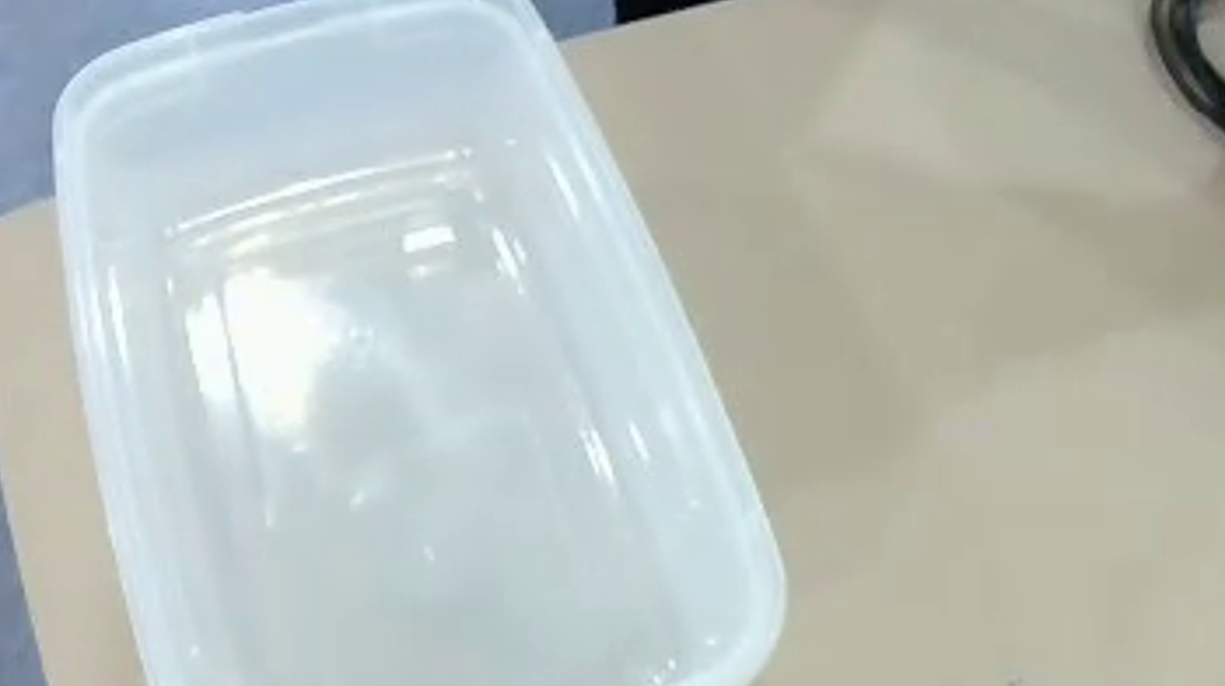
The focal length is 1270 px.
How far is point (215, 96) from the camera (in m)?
0.530
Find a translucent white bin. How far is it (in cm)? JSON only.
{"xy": [442, 540], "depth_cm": 52.8}
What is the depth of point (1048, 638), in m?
0.533
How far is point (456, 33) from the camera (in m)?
0.537
